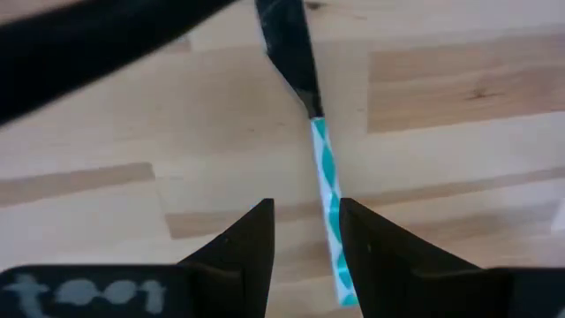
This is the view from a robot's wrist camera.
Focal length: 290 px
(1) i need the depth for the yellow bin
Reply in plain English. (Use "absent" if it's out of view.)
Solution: absent
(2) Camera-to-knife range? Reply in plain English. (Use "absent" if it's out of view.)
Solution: Looks like 14.4 centimetres.
